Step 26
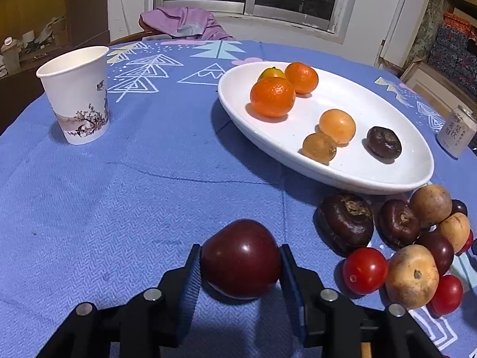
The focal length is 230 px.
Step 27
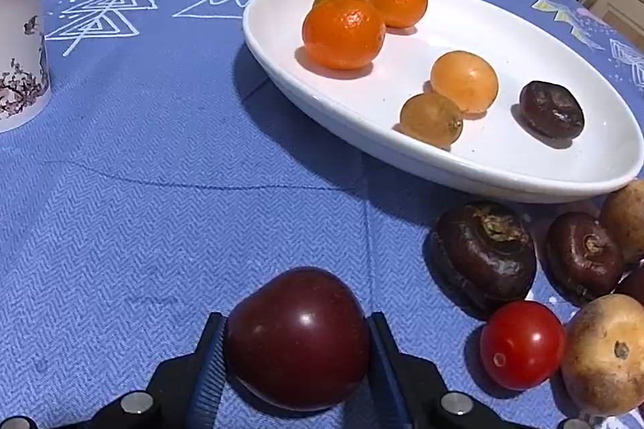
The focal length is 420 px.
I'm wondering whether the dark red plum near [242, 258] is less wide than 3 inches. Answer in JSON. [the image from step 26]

{"estimate": true}

